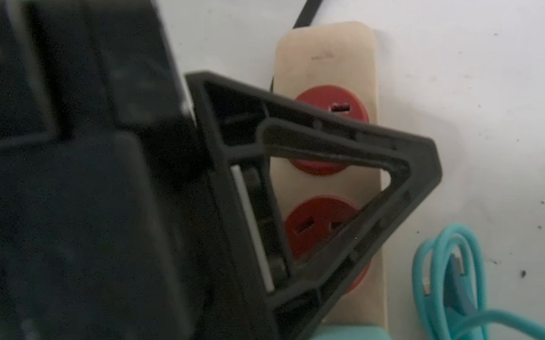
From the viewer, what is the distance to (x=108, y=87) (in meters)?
0.059

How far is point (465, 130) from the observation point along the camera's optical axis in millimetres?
139

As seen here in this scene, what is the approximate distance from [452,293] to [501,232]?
0.120ft

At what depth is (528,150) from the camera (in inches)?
4.93

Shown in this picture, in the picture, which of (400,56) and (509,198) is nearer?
(509,198)

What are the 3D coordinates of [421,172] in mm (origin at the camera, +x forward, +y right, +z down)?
(100, 51, 0)

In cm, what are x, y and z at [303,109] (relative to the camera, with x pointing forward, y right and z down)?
(8.9, 0.9, -1.5)

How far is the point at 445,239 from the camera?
10.9cm

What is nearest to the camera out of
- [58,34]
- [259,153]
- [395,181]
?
[58,34]

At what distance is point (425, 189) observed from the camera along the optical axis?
0.099 metres

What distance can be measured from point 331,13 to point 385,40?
3.6 cm

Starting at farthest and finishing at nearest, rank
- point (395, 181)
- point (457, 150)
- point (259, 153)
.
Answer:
1. point (457, 150)
2. point (395, 181)
3. point (259, 153)

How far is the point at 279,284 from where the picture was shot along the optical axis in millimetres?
77

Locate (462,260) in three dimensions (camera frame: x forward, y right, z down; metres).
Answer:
(0.115, 0.080, 0.035)

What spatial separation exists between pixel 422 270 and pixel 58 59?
126mm

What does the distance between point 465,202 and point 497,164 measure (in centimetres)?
2.3

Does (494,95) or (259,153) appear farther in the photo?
(494,95)

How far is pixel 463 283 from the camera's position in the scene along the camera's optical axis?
4.34 inches

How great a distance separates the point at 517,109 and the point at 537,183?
36 millimetres

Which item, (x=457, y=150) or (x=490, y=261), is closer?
(x=490, y=261)

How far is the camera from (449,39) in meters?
0.157

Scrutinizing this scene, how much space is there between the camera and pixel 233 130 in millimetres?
84

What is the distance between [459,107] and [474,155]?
0.081 feet
